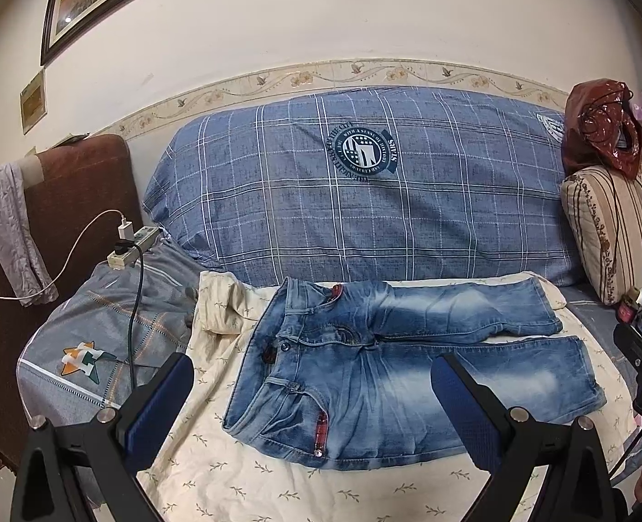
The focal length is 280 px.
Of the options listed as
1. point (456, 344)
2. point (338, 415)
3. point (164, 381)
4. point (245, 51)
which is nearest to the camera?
point (164, 381)

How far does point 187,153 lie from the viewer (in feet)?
2.05

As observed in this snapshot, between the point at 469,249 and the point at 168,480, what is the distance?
716 mm

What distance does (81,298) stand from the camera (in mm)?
401

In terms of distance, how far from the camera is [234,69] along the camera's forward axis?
2.404 feet

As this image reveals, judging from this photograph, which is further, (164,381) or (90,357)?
(90,357)

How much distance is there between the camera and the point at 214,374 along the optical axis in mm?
408

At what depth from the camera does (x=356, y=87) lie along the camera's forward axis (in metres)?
0.75

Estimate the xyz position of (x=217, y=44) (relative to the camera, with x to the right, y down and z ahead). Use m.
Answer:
(-0.338, -0.741, 0.688)

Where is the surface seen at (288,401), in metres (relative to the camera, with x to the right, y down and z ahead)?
(-0.042, 0.185, 0.334)

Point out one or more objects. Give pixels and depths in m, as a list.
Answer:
- cream leaf-print cloth (266, 486): 0.254 m
- large blue plaid pillow (358, 189): 0.592 m

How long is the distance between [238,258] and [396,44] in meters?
0.81

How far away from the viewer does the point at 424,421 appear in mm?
301

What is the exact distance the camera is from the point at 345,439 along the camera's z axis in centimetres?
28.8

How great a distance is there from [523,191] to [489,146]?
138 mm

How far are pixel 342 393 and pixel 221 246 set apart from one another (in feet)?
1.44

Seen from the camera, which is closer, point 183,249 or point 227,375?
point 227,375

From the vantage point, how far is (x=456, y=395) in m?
0.09
